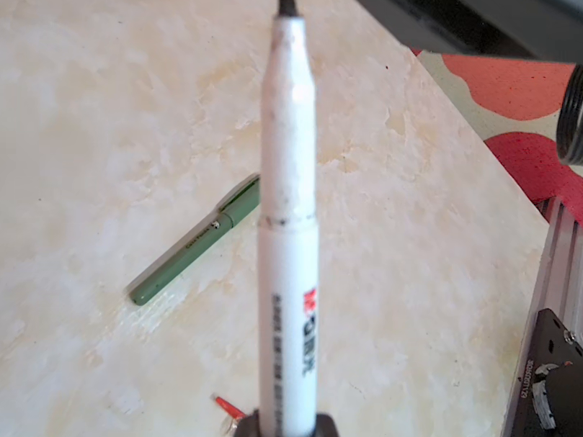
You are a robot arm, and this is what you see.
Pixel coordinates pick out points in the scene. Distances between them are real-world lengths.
Judging from the image, how far is the spot at pixel [40, 334] from the spot at pixel [492, 183]?

Approximately 51.0 cm

Which one is closer up, the spot at pixel [383, 343] or the spot at pixel [305, 141]?

The spot at pixel [305, 141]

Work out how far the spot at pixel [116, 89] is from the spot at pixel [305, 141].

Approximately 29.2 cm

Estimate how far from the lens the spot at pixel [116, 89] is.

Approximately 32.8 cm

Please estimate how far the spot at pixel [424, 158] lies from the spot at pixel [383, 343].

Approximately 21.8 cm

Of the spot at pixel [492, 183] and the spot at pixel [169, 212], which has the smaller depth?

The spot at pixel [169, 212]

